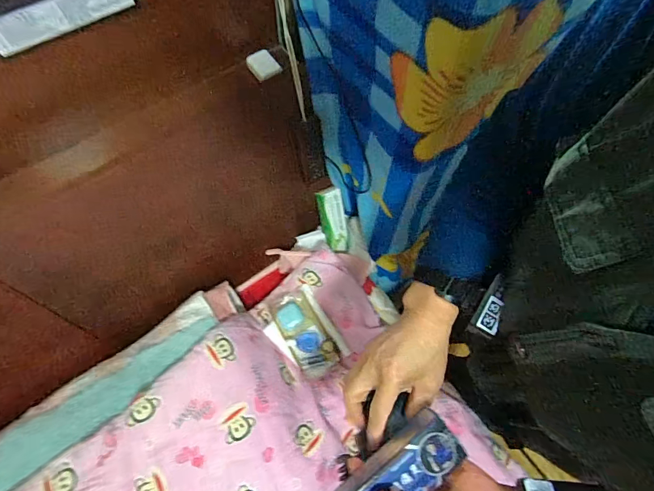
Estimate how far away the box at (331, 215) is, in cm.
84.0
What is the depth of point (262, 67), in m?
0.596
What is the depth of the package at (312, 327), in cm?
75.8
